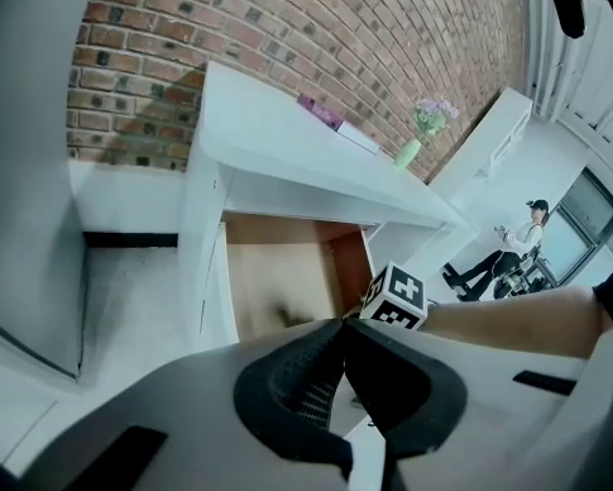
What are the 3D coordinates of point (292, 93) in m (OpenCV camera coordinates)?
(-0.073, -0.563, 0.593)

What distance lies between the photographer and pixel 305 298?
0.410 meters

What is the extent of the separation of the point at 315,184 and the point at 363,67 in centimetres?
84.9

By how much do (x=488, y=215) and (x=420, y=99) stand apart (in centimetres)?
225.1

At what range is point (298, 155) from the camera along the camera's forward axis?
0.133 m

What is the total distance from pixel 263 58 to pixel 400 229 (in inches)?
36.15

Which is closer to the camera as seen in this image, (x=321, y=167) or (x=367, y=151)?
(x=321, y=167)

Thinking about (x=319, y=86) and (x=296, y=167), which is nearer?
(x=296, y=167)

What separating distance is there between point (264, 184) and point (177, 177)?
701 millimetres

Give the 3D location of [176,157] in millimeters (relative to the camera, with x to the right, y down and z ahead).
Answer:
(-498, -311, 623)

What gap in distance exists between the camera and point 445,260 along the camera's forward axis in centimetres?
147.4

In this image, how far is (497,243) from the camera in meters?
1.867

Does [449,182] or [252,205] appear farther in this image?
[449,182]

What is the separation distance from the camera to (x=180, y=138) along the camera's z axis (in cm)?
57.3

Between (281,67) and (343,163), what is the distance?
613 millimetres

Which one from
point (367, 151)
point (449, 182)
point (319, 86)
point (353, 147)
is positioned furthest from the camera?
point (449, 182)

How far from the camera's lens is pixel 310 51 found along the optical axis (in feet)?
1.570

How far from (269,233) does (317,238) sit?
0.138 metres

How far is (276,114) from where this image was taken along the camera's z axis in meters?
0.214

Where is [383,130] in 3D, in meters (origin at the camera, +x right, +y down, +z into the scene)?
(0.420, -0.650, 0.905)

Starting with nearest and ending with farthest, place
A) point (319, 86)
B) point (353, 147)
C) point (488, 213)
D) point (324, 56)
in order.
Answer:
point (353, 147)
point (324, 56)
point (319, 86)
point (488, 213)

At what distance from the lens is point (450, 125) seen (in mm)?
1068

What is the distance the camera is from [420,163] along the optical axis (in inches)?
52.01
